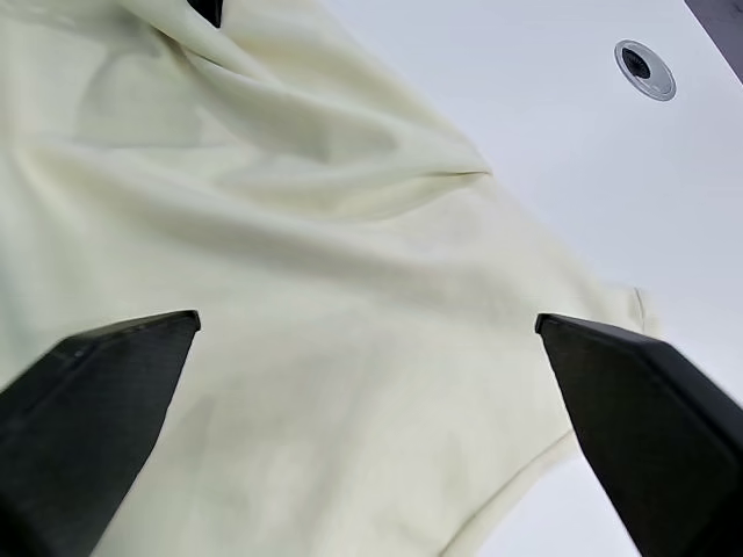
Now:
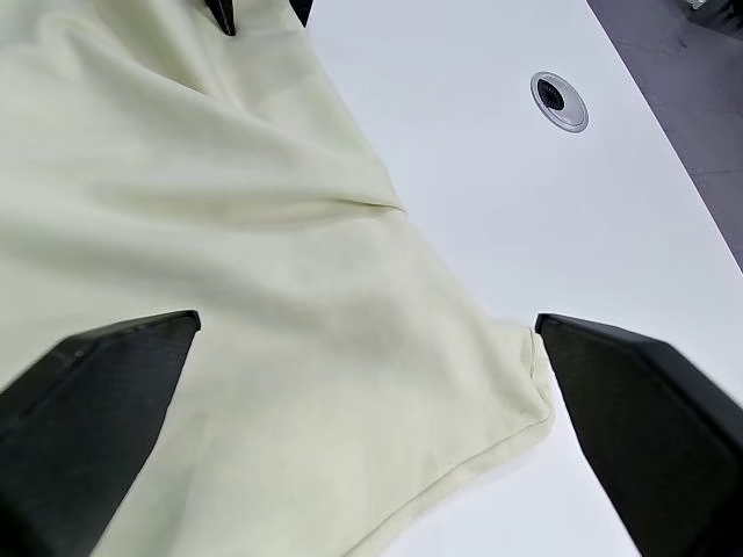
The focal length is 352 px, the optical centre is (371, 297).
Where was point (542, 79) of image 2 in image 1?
[626, 48]
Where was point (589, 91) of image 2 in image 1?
[671, 57]
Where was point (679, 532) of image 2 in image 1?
on the gripper
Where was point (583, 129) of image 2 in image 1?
[671, 97]
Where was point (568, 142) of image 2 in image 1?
[657, 110]
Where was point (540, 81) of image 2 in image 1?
[624, 50]
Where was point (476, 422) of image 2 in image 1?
hidden
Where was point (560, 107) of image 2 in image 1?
[646, 75]
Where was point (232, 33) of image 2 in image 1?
moved
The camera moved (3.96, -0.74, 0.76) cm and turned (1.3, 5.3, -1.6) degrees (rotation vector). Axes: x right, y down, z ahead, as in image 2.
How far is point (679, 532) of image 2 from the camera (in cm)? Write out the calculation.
Match in image 1: it moves with the camera, so can't triangulate
Depth ~ 5.4 cm
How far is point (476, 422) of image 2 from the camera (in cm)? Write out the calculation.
Match in image 1: hidden, so can't triangulate
Depth ~ 17.3 cm
